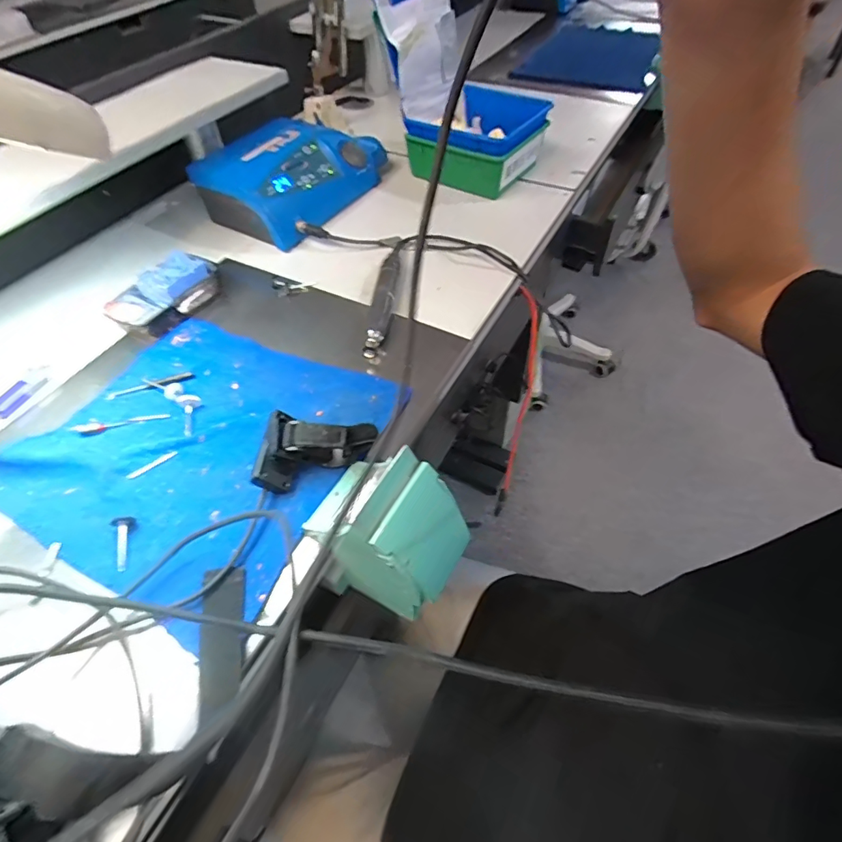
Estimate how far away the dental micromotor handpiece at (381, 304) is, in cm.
57.8
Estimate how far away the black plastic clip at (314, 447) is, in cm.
43.1
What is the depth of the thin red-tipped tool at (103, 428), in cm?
47.8
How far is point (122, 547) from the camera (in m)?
0.388
